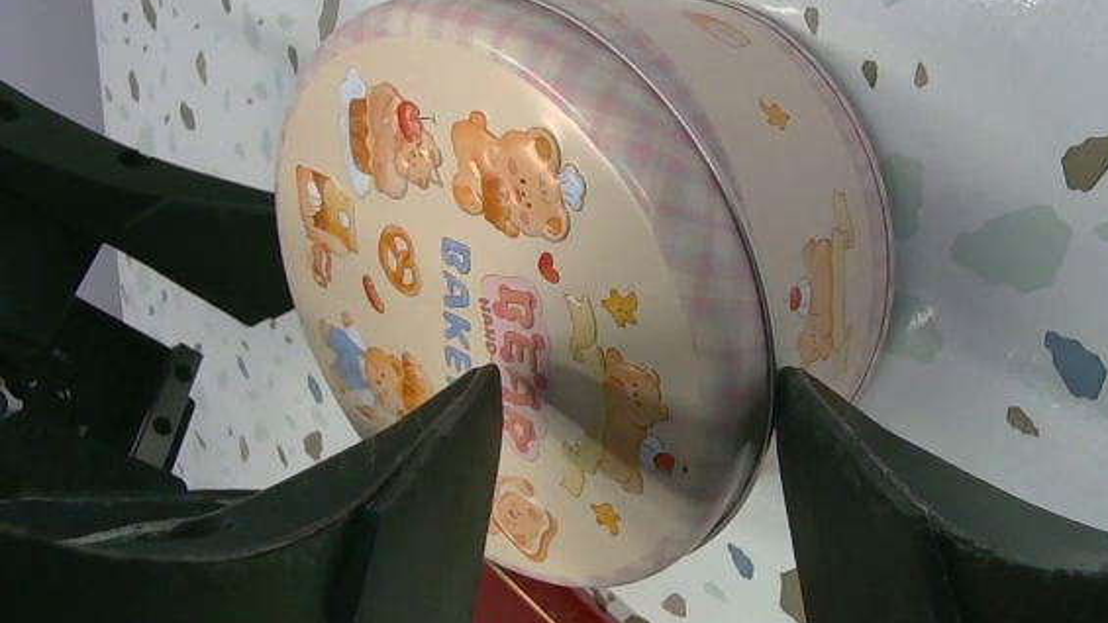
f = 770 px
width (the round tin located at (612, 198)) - 13.9 cm
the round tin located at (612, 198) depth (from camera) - 12.3 cm
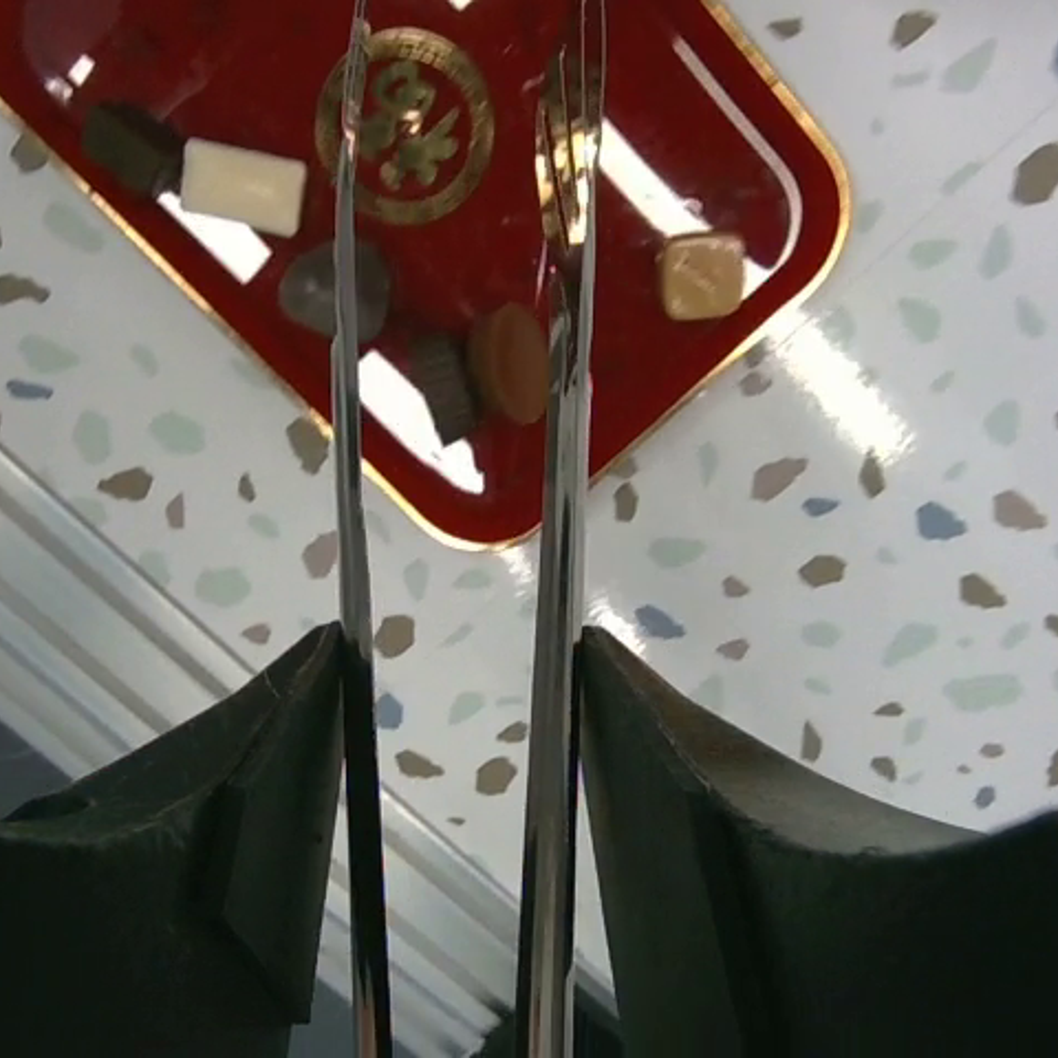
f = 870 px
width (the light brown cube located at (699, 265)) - 2.5 cm
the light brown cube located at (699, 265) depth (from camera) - 26.5 cm
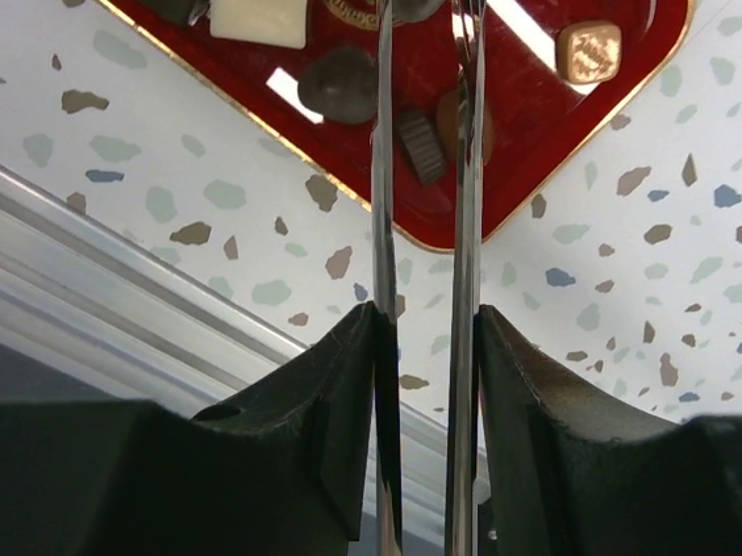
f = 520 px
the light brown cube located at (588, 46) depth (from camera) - 22.8 cm
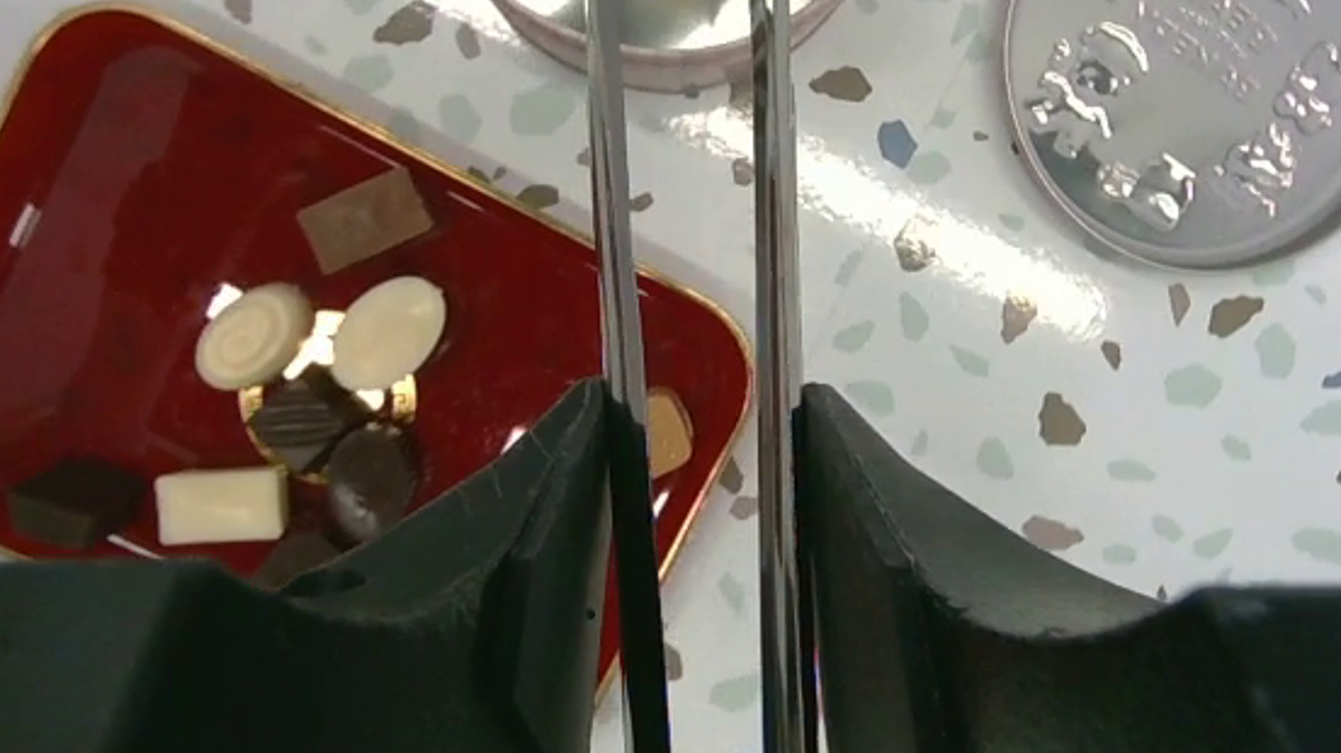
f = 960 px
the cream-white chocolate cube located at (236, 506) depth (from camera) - 28.8 cm
